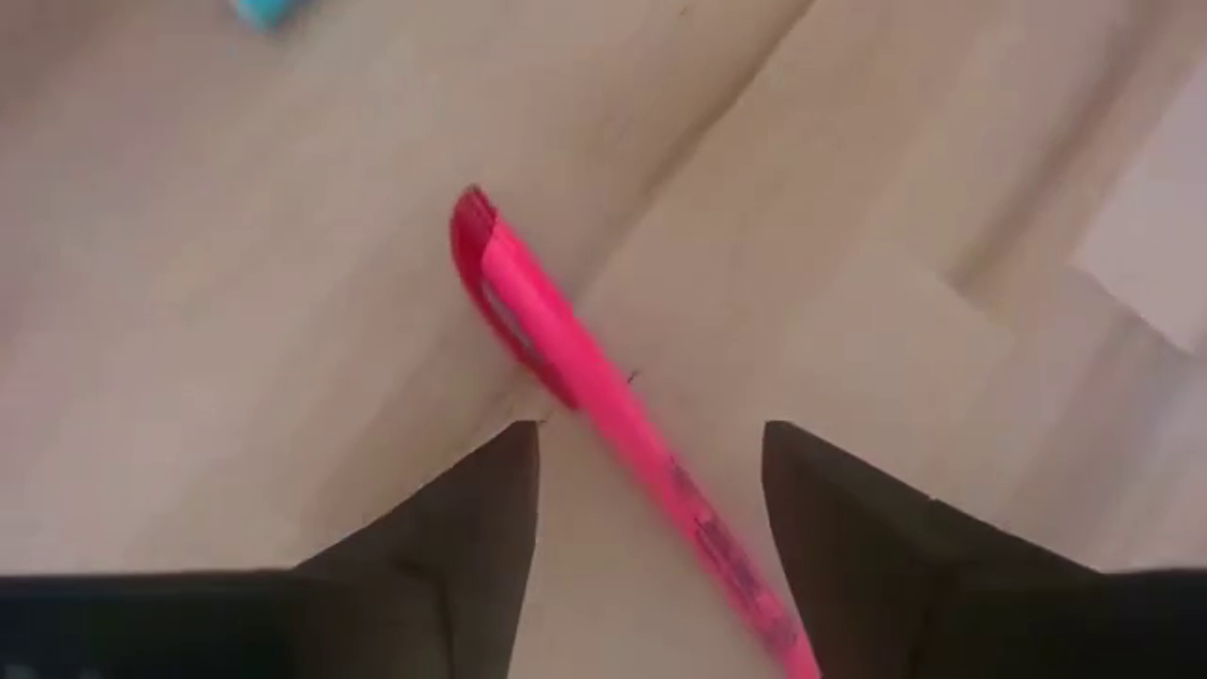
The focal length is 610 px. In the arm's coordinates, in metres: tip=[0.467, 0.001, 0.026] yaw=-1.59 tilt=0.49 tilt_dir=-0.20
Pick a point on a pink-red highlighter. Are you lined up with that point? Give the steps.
Pink-red highlighter: at (564, 359)
Spot straight below the gripper: (635, 441)
Offset right in the picture ≈ -0.015 m
Offset up in the picture ≈ 0.018 m
Picture right, in the arm's axes = (cos(yaw), sin(yaw)) = (cos(-1.59), sin(-1.59)) = (-0.019, -1.000)
Picture up, in the arm's axes = (-sin(yaw), cos(yaw)) = (1.000, -0.019)
Move = offset right × picture right + offset up × picture up = -0.015 × (-0.019, -1.000) + 0.018 × (1.000, -0.019) = (0.018, 0.015) m
Target = tip + move = (0.467, 0.001) + (0.018, 0.015) = (0.485, 0.016) m
Length of the move = √(0.018² + 0.015²) = 0.023 m
Lined up (within 0.02 m)? 0.023 ≥ 0.02, so no
